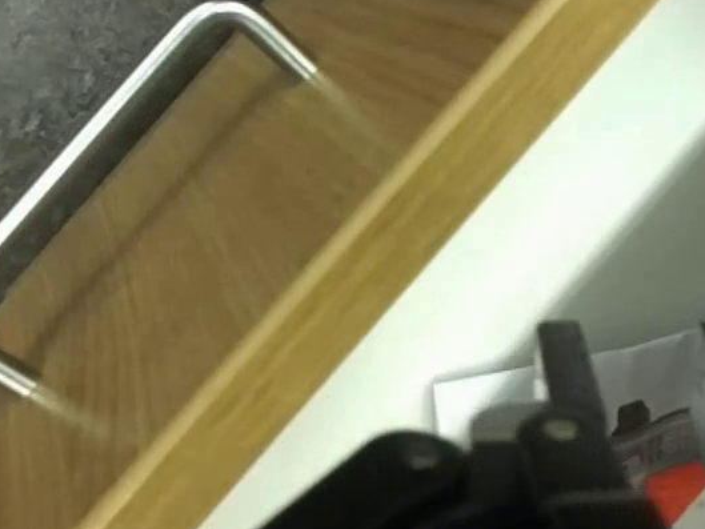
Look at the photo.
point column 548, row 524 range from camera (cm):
10.0
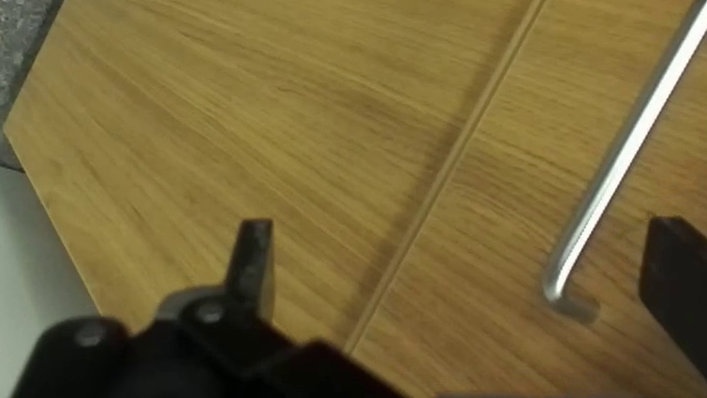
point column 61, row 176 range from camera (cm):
57.1
